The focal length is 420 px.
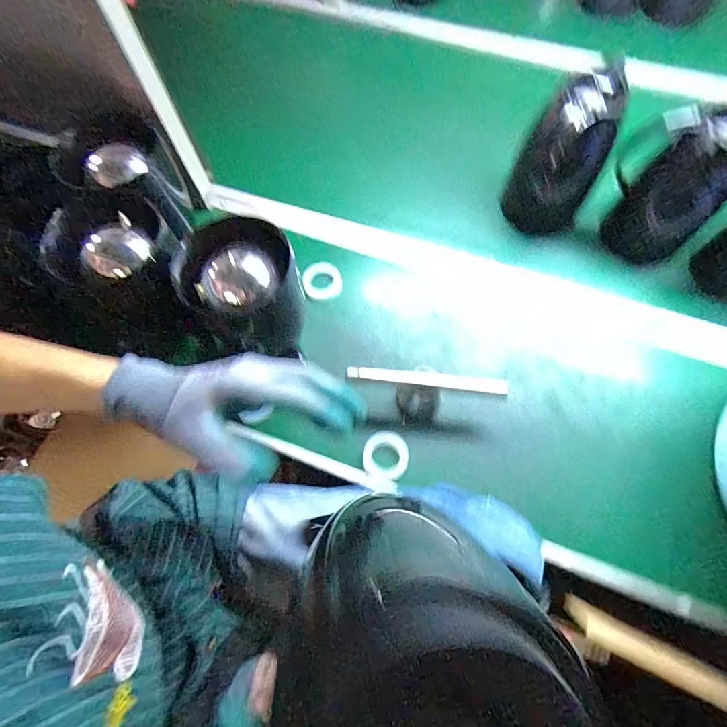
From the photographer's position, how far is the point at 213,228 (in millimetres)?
467

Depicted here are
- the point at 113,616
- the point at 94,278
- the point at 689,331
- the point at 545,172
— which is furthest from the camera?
the point at 545,172

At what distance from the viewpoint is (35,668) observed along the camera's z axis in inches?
9.17

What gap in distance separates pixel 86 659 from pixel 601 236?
800mm

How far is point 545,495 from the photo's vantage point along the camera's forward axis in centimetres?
54.4

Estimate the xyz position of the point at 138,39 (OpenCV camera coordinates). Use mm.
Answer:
(-244, -350, 450)

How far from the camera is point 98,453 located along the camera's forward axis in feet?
2.317

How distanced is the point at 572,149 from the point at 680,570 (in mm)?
554

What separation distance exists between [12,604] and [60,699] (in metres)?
0.076

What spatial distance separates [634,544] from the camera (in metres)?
0.507

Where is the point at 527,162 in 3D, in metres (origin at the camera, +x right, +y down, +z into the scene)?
(0.246, -0.301, 0.625)

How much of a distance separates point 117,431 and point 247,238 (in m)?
0.459

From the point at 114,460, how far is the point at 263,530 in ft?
1.366

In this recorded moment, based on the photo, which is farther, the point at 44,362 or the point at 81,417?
the point at 81,417

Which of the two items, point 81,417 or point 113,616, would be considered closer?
point 113,616

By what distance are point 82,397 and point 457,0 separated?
49.42 inches

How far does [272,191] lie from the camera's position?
0.875 meters

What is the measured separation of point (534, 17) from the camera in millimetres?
1086

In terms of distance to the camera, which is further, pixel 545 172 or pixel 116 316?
pixel 545 172

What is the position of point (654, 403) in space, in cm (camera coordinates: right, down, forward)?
(39.3, 5.4, 56.3)

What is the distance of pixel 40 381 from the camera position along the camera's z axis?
0.331m

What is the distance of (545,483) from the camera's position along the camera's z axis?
0.544m

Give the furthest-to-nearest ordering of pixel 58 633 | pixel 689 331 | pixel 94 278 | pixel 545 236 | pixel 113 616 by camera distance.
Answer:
pixel 545 236
pixel 689 331
pixel 94 278
pixel 113 616
pixel 58 633
